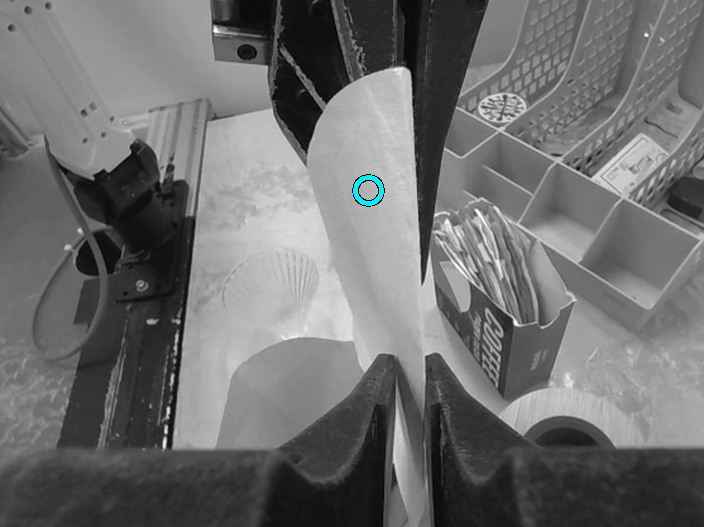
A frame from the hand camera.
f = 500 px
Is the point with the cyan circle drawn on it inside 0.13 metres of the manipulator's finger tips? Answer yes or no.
yes
